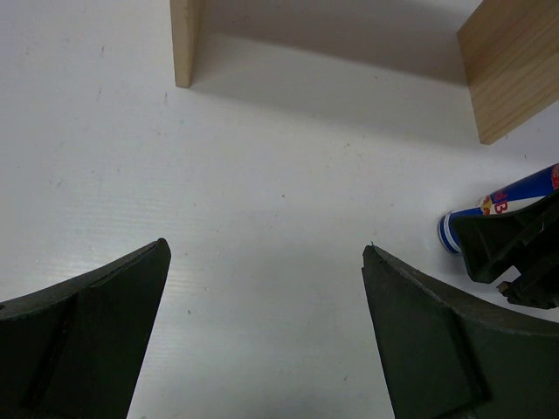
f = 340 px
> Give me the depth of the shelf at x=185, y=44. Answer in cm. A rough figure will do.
31 cm
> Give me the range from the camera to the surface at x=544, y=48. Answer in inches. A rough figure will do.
14 in
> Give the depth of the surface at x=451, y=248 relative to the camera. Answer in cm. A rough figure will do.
36 cm
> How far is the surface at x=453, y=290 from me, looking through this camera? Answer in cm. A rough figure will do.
9 cm
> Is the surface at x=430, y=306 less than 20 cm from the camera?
yes
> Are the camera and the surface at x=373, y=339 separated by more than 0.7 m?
no
